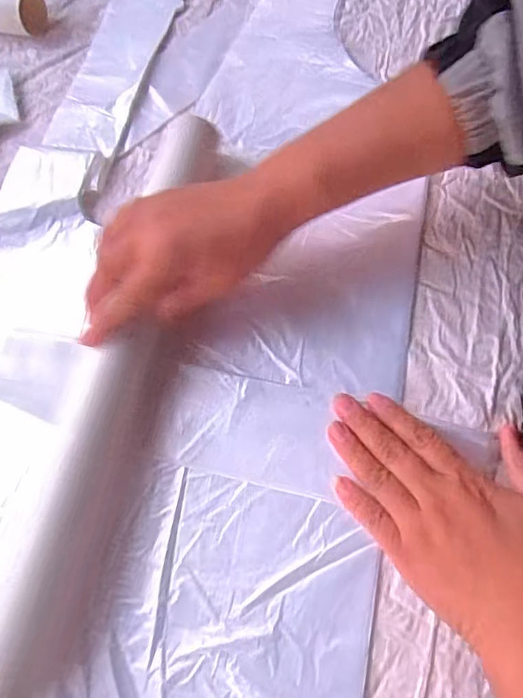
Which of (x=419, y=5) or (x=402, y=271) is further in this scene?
(x=419, y=5)

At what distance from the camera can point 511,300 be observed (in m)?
0.356

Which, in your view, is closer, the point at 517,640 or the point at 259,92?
the point at 517,640

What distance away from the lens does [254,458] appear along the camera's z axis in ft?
1.119

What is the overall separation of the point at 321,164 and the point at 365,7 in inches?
10.05

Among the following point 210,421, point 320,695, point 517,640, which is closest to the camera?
point 517,640

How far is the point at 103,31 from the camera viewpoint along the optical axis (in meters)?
0.472

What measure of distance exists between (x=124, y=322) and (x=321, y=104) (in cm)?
24.1

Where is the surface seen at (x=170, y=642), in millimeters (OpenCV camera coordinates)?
(-46, 152, 316)

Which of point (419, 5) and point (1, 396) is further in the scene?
point (419, 5)

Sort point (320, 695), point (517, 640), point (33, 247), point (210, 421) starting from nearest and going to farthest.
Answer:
point (517, 640), point (320, 695), point (210, 421), point (33, 247)

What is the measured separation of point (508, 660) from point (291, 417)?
162mm

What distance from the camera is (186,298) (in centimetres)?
34.1

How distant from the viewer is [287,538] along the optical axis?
12.83 inches

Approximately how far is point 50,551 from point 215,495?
0.095m

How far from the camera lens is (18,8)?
18.15 inches

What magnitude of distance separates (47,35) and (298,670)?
527mm

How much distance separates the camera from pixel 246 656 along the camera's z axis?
0.308 m

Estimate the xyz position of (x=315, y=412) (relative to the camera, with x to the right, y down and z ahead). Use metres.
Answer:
(0.035, 0.037, 0.346)

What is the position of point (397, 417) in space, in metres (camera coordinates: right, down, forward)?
(0.083, 0.038, 0.327)

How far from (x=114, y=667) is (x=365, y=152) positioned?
309mm

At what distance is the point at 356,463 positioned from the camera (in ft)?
1.060

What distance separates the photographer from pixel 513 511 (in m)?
0.292
